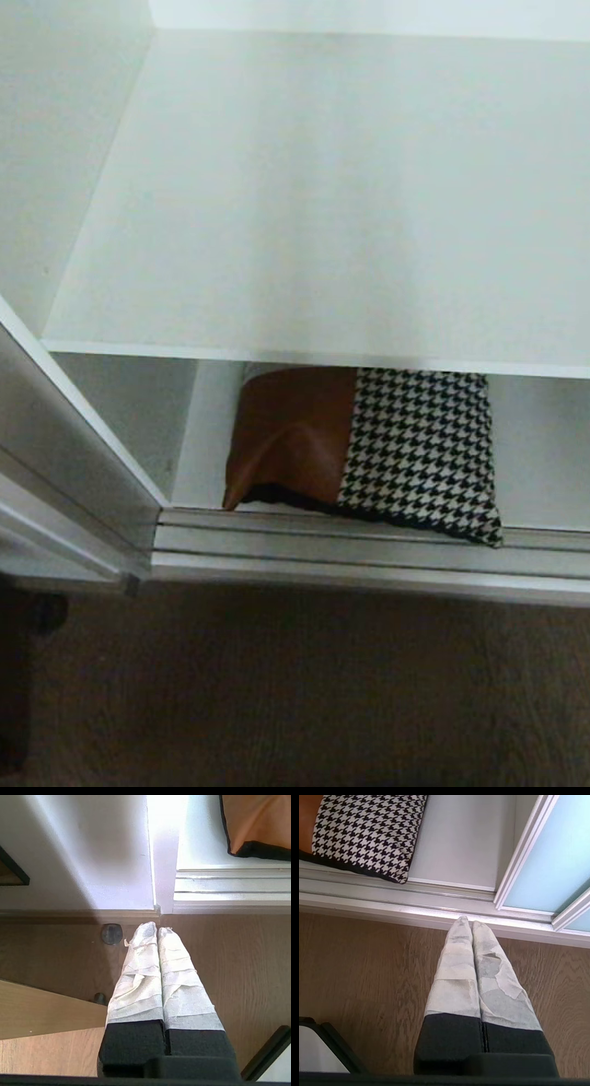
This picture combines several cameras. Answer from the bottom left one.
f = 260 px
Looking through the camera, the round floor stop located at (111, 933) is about 0.73m away.
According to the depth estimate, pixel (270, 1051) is 0.43m from the camera.
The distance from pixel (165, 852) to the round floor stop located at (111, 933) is 0.33m.
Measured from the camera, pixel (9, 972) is 0.71m away.
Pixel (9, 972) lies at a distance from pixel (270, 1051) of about 0.66m.
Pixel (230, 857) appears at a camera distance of 0.70m.
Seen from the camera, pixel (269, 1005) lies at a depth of 0.67m.
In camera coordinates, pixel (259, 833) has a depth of 0.62m.
